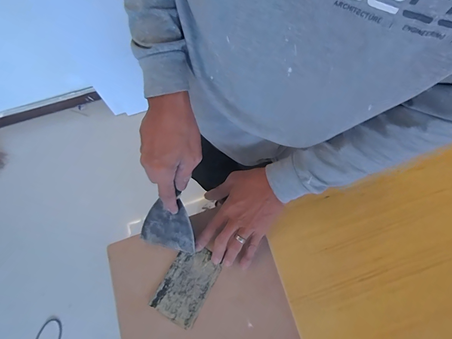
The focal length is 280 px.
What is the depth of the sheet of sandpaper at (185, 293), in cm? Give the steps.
Edges: (206, 248), (168, 319)
Real size ≈ 13.1 cm
Apparent size = sqrt((206 - 168)^2 + (319 - 248)^2) = 81 px
Distance = focal length * real size / apparent size = 280 * 13.1 / 81 = 45.3 cm
